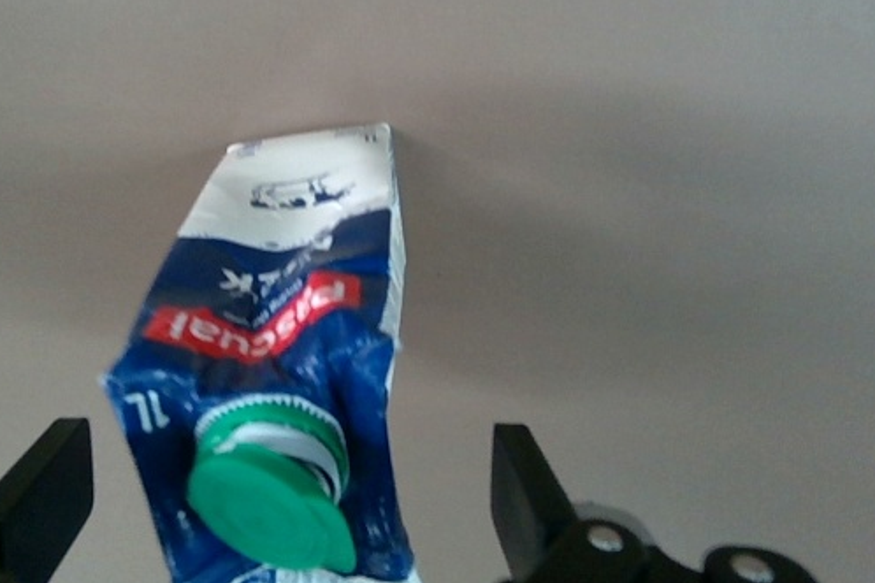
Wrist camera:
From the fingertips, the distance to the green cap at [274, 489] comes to 3.6cm.
